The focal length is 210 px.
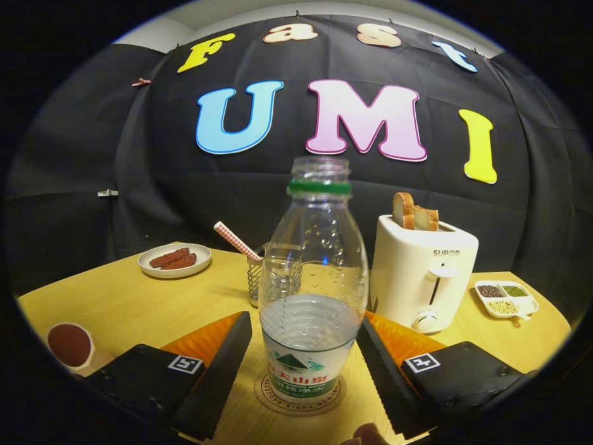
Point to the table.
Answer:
(135, 306)

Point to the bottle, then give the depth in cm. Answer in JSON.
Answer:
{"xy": [312, 292], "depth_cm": 9.2}

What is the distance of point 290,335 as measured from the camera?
9.2 cm

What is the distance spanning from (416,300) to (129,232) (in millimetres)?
1142

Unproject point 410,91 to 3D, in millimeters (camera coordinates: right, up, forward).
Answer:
(343, 474, 442)

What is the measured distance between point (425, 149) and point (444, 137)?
0.090 m

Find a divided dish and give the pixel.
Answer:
(505, 299)

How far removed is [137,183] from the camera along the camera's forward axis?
0.759m

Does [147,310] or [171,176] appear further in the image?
[171,176]

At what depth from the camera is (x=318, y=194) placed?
0.095m

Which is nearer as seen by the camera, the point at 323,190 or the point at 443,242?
the point at 323,190

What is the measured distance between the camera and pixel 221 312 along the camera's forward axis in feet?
0.947

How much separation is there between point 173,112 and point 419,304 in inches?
41.91

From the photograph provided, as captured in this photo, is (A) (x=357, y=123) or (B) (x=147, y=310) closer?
(B) (x=147, y=310)

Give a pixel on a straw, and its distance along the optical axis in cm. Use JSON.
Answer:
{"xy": [237, 241], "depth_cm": 28.5}

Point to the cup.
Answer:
(69, 344)

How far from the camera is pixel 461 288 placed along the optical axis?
189 mm

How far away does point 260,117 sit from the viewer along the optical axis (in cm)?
57.4

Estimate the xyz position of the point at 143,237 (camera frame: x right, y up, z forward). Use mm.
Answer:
(-765, -76, 828)

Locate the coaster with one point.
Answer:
(301,407)

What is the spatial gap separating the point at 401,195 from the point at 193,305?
398 millimetres

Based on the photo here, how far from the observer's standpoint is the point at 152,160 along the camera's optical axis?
2.388 ft

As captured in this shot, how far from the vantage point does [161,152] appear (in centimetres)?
70.8
